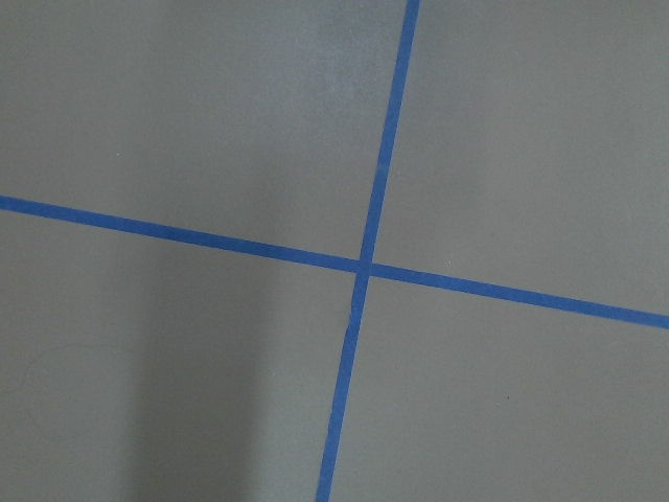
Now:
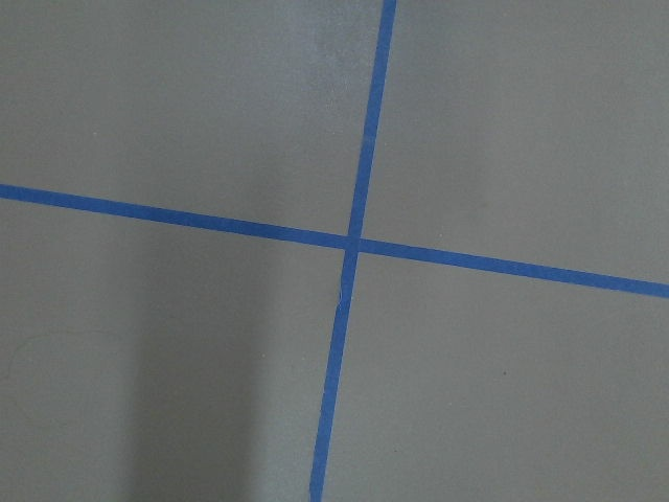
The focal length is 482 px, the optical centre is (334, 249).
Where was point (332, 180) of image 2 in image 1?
[346, 205]
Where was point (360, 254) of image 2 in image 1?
[370, 278]
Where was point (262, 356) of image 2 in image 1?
[273, 374]
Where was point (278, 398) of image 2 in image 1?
[287, 417]
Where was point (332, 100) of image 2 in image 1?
[348, 129]
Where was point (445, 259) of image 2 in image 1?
[453, 286]
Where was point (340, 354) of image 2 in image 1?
[348, 374]
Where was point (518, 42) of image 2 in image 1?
[528, 79]
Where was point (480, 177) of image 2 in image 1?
[488, 207]
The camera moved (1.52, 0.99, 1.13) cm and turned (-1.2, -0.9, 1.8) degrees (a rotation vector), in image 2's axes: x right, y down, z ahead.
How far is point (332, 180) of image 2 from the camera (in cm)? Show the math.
In image 1: (346, 205)
Lens distortion: small
Corrected for the turn = (346, 205) rotated by (1.2, 0.9, -1.8) degrees = (352, 194)
Parallax in x = 352 − 332 = 20 px
Pixels from centre = 352 − 334 = 18 px
Depth = (focal length × move right − pixels from centre × move ahead) ÷ parallax = (482 × 1.52 − 18 × 1.13) ÷ 20 = (732.64 − 20.34) ÷ 20 = 712.3 ÷ 20 = 35.6 cm
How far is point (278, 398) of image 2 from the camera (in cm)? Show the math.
In image 1: (287, 417)
Lens distortion: small
Corrected for the turn = (287, 417) rotated by (1.2, 0.9, -1.8) degrees = (300, 407)
Parallax in x = 300 − 278 = 22 px
Pixels from centre = 300 − 334 = -34 px
Depth = (focal length × move right − pixels from centre × move ahead) ÷ parallax = (482 × 1.52 − (-34) × 1.13) ÷ 22 = (732.64 − (-38.42)) ÷ 22 = 771.06 ÷ 22 = 35.0 cm
